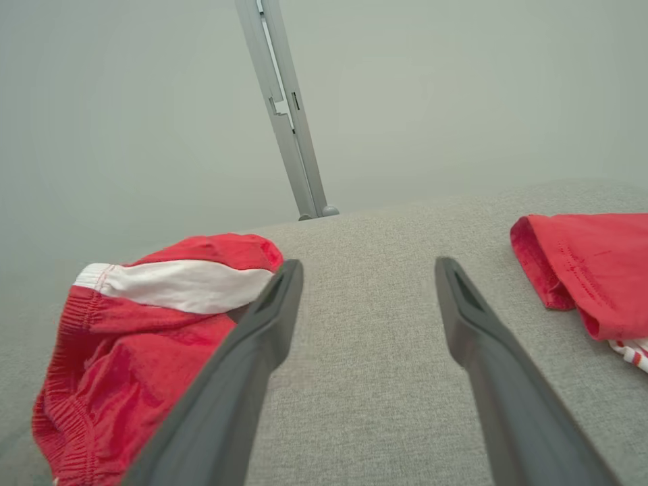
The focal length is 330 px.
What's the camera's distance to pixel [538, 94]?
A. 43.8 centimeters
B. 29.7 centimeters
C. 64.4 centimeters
C
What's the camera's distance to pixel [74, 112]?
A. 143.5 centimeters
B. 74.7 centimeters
B
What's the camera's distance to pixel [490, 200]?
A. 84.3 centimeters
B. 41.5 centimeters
B
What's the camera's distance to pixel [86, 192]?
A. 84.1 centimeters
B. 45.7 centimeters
A
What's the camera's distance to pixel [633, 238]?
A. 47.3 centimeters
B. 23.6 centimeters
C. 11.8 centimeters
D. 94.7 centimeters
B
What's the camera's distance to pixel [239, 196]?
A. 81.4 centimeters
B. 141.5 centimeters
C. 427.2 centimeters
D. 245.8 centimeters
A
